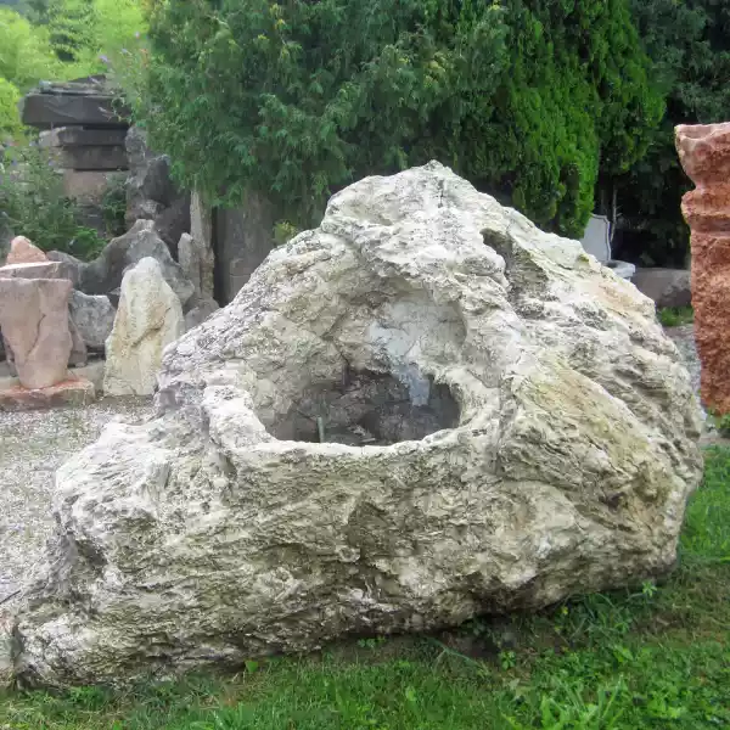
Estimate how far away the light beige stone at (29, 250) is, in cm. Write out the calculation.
Edges: (6, 260), (49, 260)
Real span ≈ 37.1 cm
Apparent span = 49 − 6 = 43 px
Focal length ≈ 860 px
Depth = focal length × real span ÷ apparent span = 860 × 37.1 ÷ 43 = 742.0 cm
